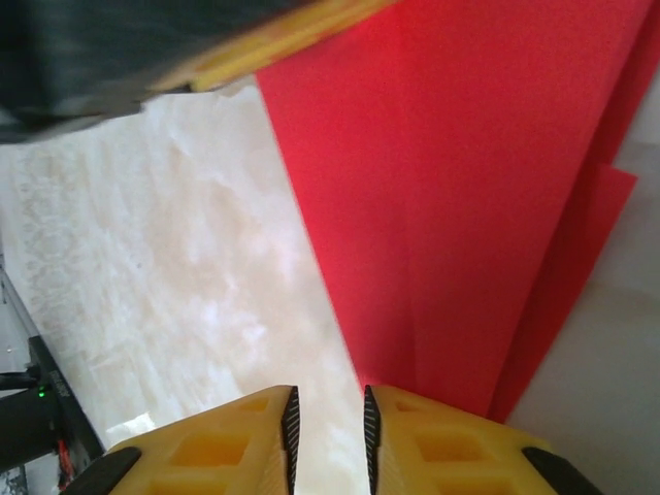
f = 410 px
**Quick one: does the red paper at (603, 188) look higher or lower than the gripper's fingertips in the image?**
Higher.

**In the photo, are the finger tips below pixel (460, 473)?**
No.

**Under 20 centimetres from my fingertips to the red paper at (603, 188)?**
Yes.

